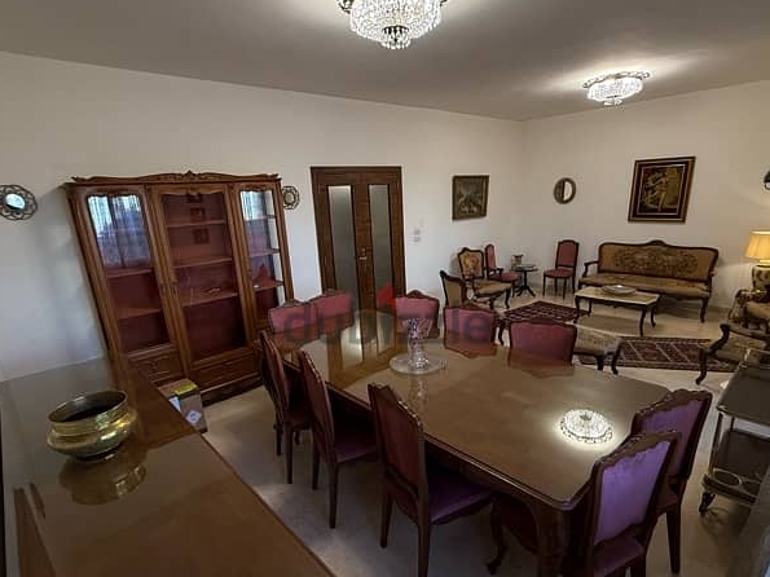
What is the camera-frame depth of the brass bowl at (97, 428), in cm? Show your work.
Edge pixels: (48, 420), (138, 420)
Real span parallel to the image plane: about 31.7 cm
Span in the image = 138 - 48 = 90 px
Focal length: about 400 px
Distance = focal length * real span / span in the image = 400 * 31.7 / 90 = 140.9 cm
